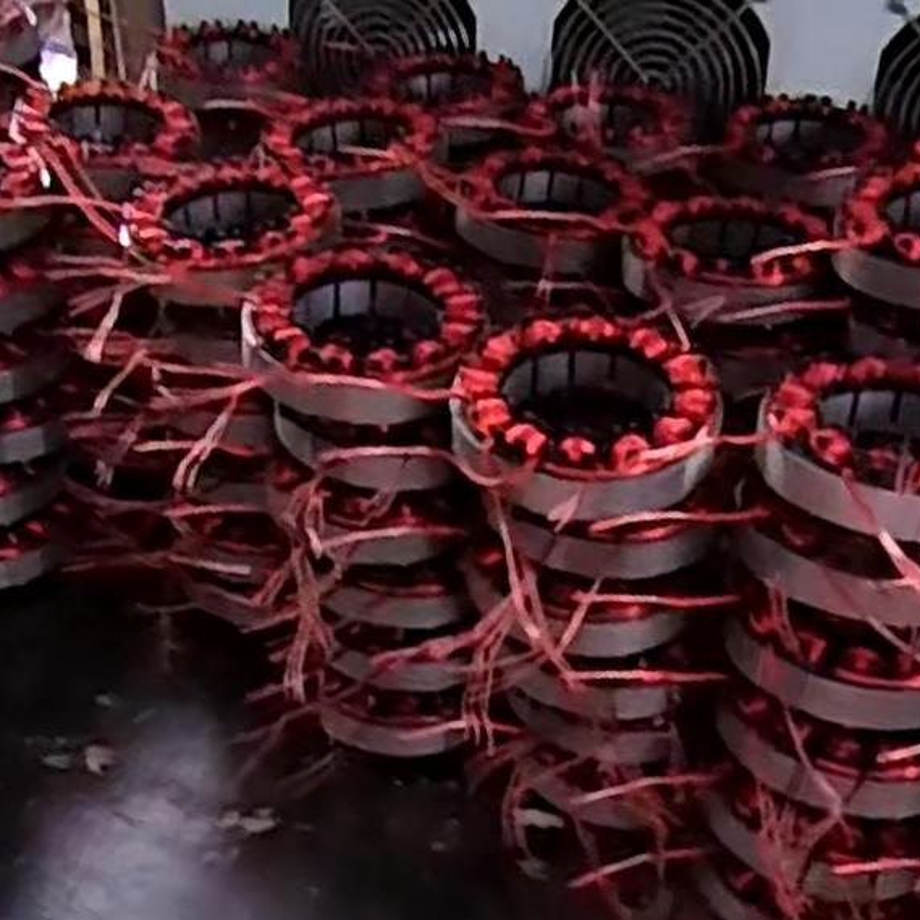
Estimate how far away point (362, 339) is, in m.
0.458
